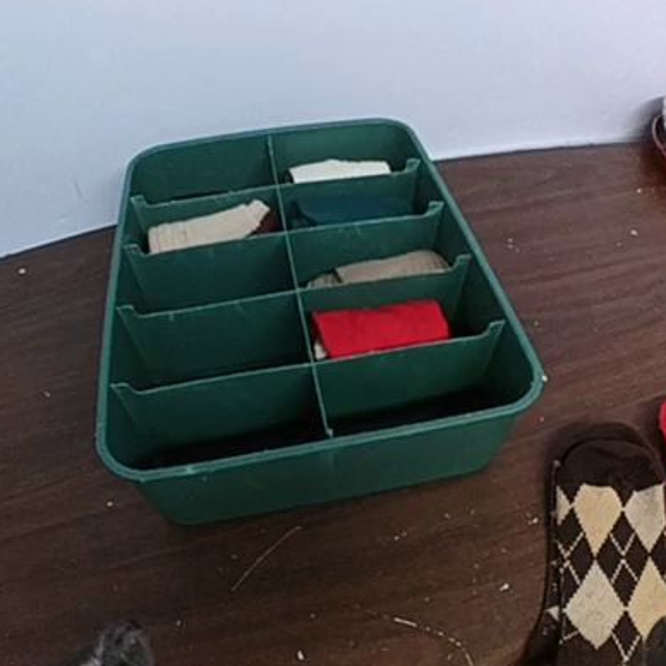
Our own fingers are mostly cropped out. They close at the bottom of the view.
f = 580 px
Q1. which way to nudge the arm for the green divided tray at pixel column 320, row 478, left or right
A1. In this image, the green divided tray at pixel column 320, row 478 sits on the gripper's left.

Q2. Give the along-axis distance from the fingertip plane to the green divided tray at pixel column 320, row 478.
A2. The forward offset of the green divided tray at pixel column 320, row 478 from the gripper's fingertips along the tool axis is 18.4 cm.

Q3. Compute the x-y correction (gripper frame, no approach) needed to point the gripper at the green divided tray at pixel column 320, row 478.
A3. The alignment correction needed for the green divided tray at pixel column 320, row 478 in gripper coordinates is 4.4 cm left and 9.4 cm down.

